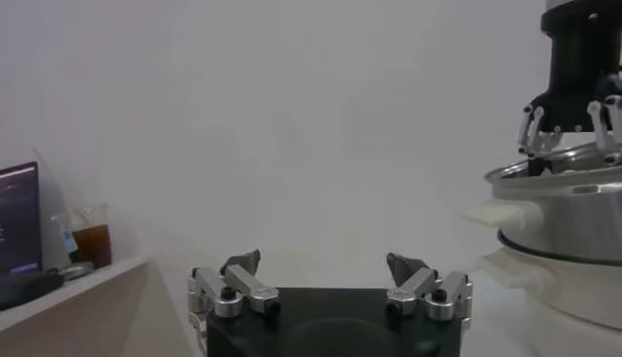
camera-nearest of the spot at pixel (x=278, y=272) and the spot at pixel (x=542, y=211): The spot at pixel (x=542, y=211).
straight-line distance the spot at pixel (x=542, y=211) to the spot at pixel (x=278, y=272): 20 inches.
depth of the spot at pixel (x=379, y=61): 25 inches.
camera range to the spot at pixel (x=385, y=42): 25 inches.
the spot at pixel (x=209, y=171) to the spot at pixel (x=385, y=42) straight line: 17 inches.
